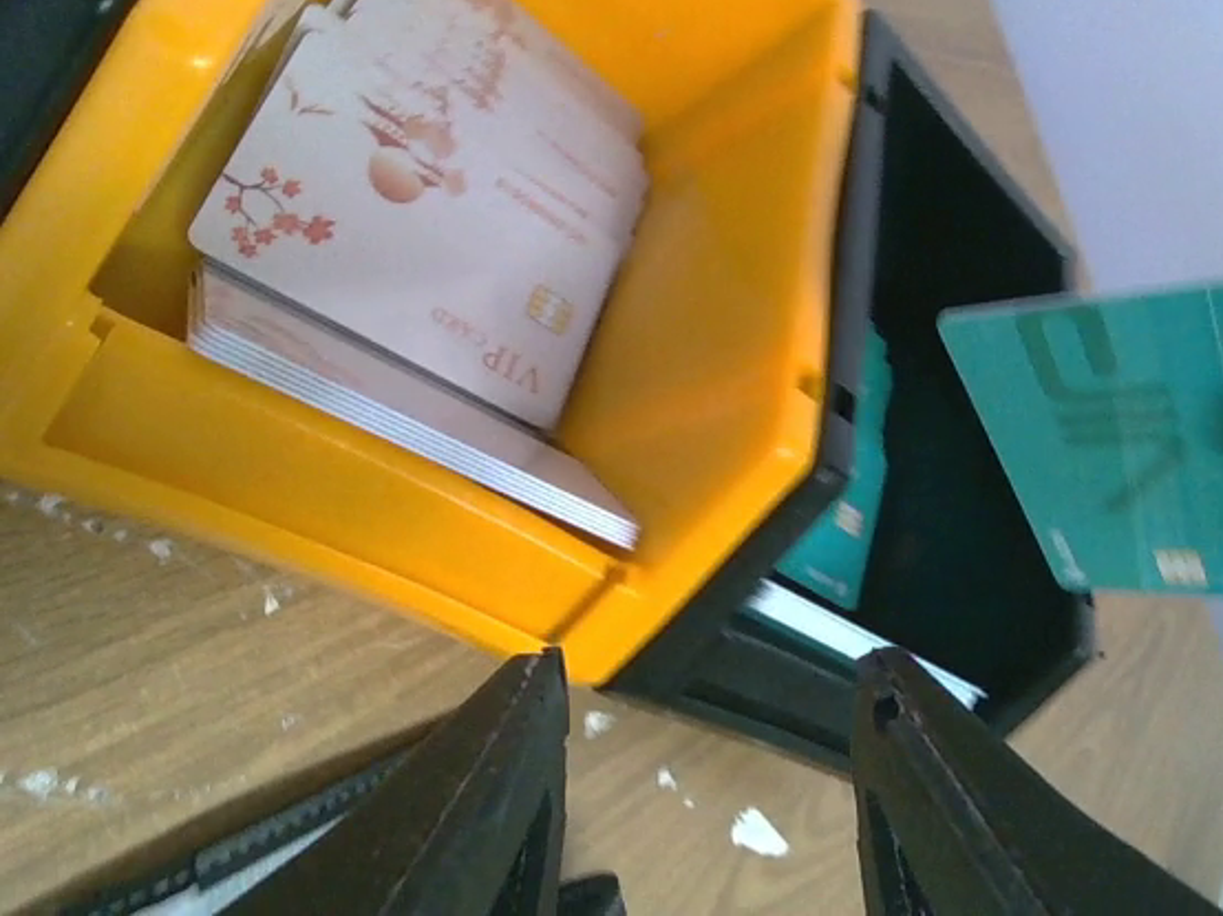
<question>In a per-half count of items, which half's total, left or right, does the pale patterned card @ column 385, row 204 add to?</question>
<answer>left</answer>
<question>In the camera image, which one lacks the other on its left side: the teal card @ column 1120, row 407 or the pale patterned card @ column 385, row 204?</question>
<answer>the pale patterned card</answer>
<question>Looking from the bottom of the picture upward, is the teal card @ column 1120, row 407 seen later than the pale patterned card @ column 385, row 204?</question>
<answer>no</answer>
